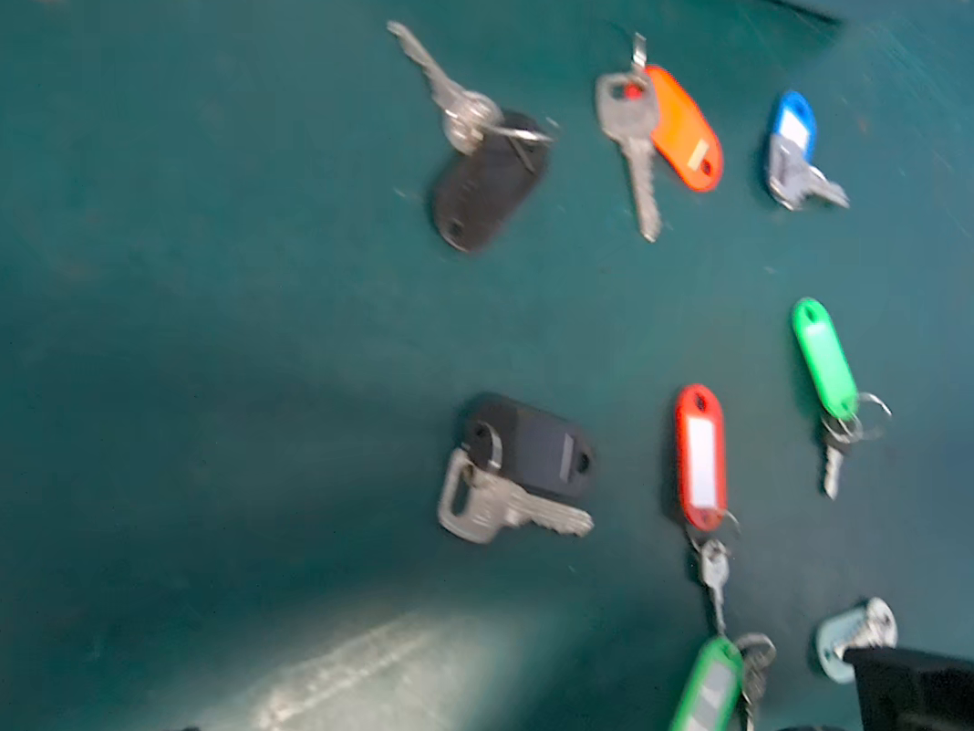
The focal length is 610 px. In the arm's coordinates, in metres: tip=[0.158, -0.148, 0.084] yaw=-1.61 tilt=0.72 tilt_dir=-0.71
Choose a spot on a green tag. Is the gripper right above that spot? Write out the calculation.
Green tag: at (712, 691)
Where the gripper would land: (364, 598)
Error right in the picture ≈ 0.122 m
Error up in the picture ≈ -0.044 m
Picture right, in the arm's axes = (cos(yaw), sin(yaw)) = (cos(-1.61), sin(-1.61)) = (-0.039, -0.999)
Picture up, in the arm's axes = (-sin(yaw), cos(yaw)) = (0.999, -0.039)
Move = error right × picture right + error up × picture up = 0.122 × (-0.039, -0.999) + (-0.044) × (0.999, -0.039) = (-0.049, -0.120) m
New position = tip + move = (0.158, -0.148) + (-0.049, -0.120) = (0.109, -0.268) m
Distance to move = √((-0.049)² + (-0.120)²) = 0.130 m
Lined up (within 0.02 m)? 0.130 ≥ 0.02, so no
